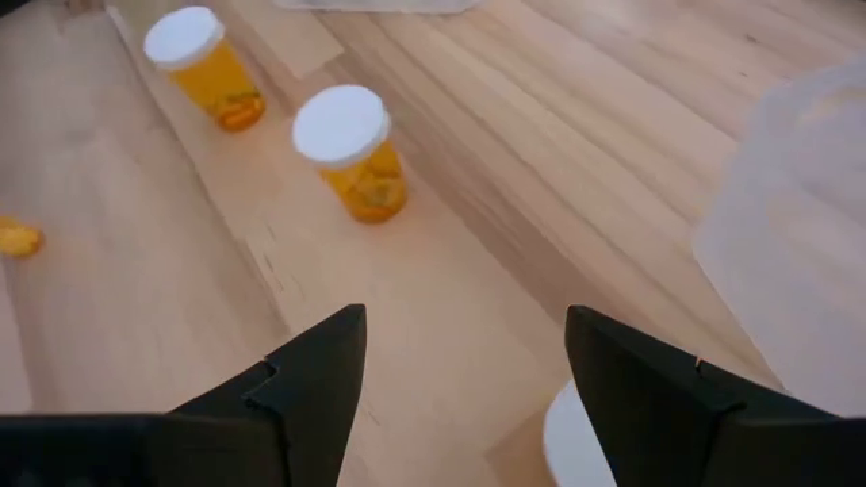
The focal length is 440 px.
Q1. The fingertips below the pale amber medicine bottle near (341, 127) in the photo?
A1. Yes.

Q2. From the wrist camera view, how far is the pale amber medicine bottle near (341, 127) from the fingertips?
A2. Approximately 5.1 inches.

